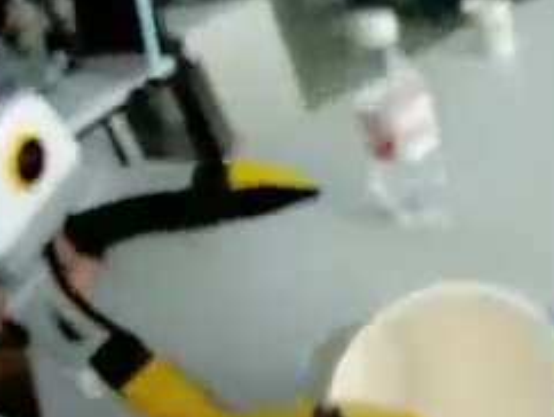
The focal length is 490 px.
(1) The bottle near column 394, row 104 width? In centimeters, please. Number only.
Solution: 5.7
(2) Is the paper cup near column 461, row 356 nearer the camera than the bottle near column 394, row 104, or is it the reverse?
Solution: paper cup
